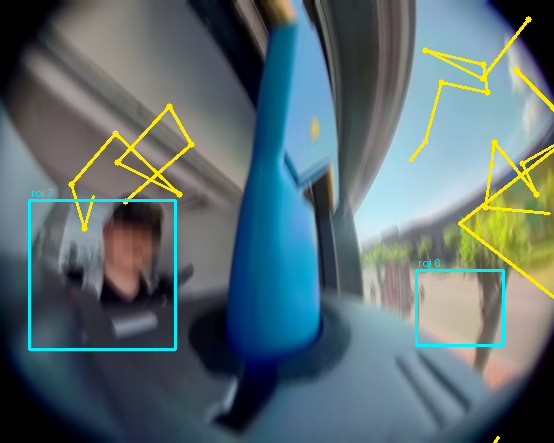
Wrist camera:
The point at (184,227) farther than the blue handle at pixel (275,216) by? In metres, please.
2.64
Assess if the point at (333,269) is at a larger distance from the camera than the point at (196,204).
No.
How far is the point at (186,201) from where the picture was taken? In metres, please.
2.63
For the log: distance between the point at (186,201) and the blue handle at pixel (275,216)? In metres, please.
3.27
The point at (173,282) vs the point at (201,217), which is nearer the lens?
point at (173,282)
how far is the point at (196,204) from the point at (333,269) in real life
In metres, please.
3.19
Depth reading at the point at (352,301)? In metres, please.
0.06
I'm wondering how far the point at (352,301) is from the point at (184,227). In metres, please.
3.41
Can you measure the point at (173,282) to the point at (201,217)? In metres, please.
2.70
